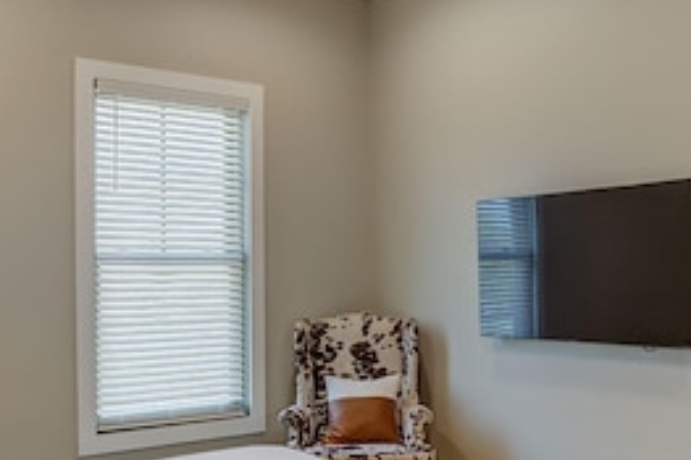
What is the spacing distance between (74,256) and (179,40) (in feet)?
4.14

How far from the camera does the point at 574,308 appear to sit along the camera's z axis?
365 cm

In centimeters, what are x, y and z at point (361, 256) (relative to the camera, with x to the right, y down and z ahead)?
(11, 17, 494)

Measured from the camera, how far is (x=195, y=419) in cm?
424

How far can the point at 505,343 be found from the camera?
4090mm

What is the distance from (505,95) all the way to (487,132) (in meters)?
0.21

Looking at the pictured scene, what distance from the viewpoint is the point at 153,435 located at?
4.08 meters

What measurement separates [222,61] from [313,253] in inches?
46.6

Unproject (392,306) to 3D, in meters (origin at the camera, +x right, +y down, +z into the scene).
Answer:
(0.29, 0.47, 4.81)

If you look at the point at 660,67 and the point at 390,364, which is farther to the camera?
the point at 390,364

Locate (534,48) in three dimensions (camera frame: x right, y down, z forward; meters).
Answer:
(0.94, -0.89, 4.01)

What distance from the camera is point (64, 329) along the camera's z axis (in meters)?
3.88

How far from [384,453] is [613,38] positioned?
7.28 ft

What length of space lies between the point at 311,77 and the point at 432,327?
1624mm

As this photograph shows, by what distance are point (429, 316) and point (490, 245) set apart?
2.16 feet

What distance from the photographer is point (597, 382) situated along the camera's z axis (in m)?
3.63

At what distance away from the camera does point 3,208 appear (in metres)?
3.78

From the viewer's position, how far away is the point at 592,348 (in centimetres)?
367

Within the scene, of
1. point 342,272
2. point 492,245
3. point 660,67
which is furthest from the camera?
point 342,272

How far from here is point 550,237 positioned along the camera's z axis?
3767 millimetres

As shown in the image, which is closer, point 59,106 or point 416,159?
point 59,106

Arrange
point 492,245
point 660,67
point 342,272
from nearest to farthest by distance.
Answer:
point 660,67 → point 492,245 → point 342,272

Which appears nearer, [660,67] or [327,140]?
[660,67]
